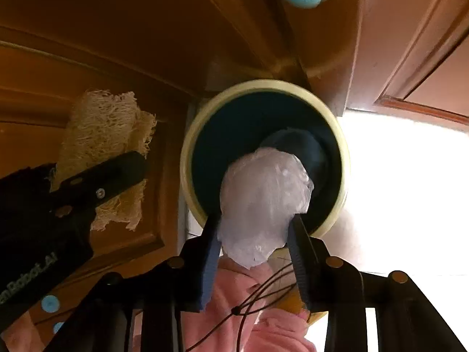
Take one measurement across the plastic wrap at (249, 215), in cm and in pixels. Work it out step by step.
Physical size ≈ 6.3 cm
Edges: (225, 253), (291, 154)
Size in pixels = √((291 − 225)² + (253 − 154)²) = 119 px
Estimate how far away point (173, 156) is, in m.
0.540
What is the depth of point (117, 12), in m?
0.117
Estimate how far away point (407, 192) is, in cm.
44.7
